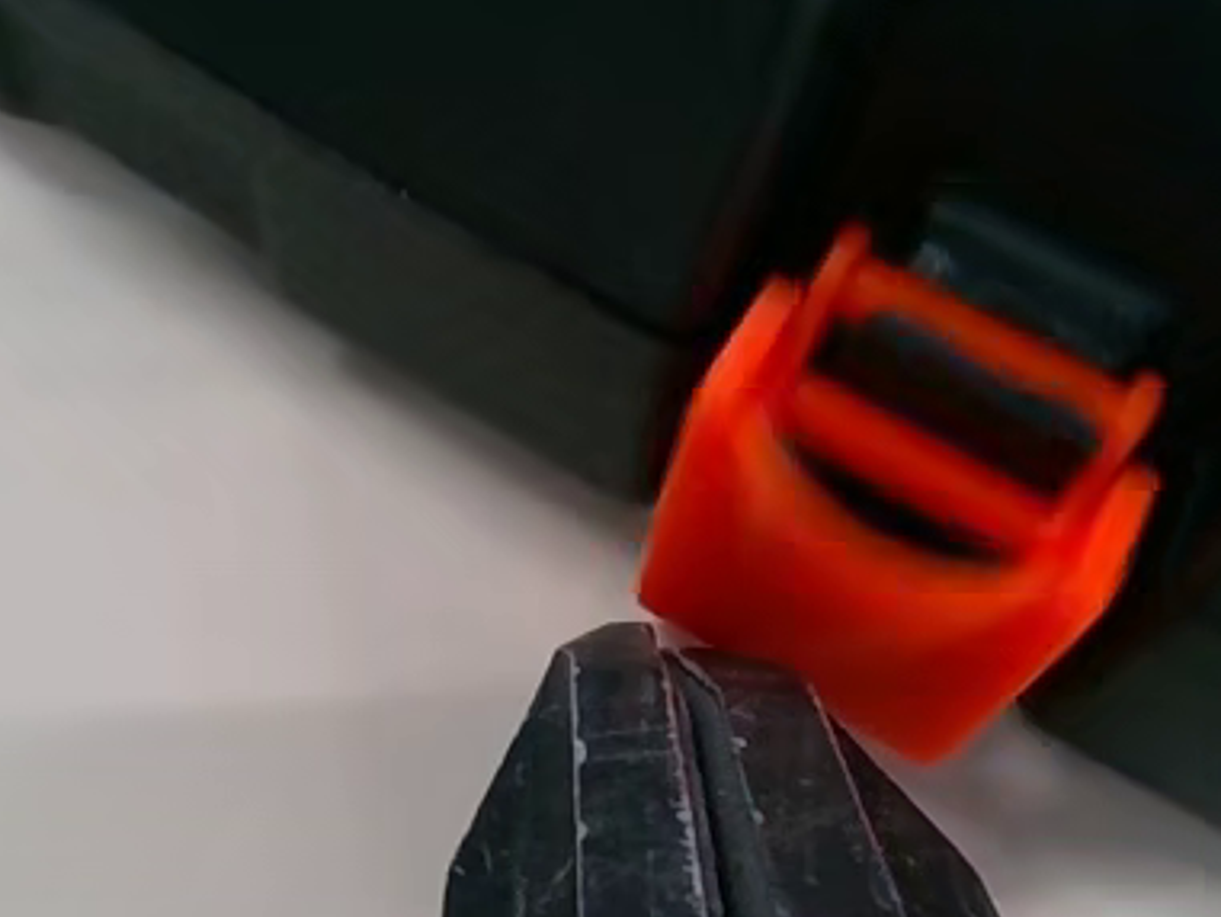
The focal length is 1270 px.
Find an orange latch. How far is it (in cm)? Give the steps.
Location: (898, 488)
Endpoints: (694, 399), (1106, 605)
Span in pixels = √((1106 − 694)² + (605 − 399)²) = 461 px
Physical span ≈ 3.0 cm
Depth = focal length × physical span ÷ span in pixels = 1270 × 3.0 ÷ 461 = 8.3 cm
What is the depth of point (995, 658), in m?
0.09
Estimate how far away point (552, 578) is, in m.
0.12
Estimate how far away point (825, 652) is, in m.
0.09
